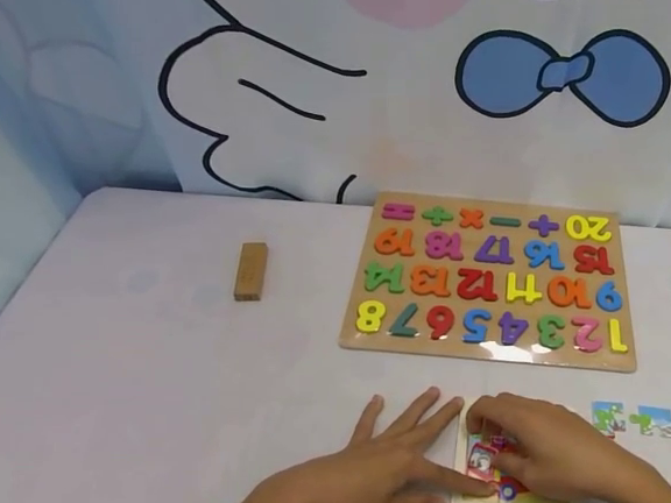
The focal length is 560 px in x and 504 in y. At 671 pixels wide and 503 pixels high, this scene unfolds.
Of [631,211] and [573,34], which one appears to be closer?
[573,34]

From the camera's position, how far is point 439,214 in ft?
2.19

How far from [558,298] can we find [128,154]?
20.40 inches

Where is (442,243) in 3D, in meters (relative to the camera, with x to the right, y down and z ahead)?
(0.120, -0.010, 0.639)

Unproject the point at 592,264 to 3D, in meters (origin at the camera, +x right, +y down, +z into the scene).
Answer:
(0.285, 0.016, 0.594)

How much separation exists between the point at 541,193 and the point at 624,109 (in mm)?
161

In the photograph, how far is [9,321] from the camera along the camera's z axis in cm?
63.9

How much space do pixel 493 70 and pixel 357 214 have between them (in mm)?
252

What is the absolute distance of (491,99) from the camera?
21.16 inches

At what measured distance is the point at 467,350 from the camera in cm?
54.9

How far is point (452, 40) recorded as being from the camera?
49.7 cm

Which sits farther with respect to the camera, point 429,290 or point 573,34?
point 429,290

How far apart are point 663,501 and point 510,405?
0.448ft

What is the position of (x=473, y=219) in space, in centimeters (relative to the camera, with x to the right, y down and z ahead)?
(16.1, -4.3, 66.0)

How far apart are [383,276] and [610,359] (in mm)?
257

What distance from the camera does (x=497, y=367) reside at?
0.54m

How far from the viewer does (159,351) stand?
598 millimetres

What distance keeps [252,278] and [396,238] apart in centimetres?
16.1

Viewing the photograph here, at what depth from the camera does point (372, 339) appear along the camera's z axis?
57.1 cm

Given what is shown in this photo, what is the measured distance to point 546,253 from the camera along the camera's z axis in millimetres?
610
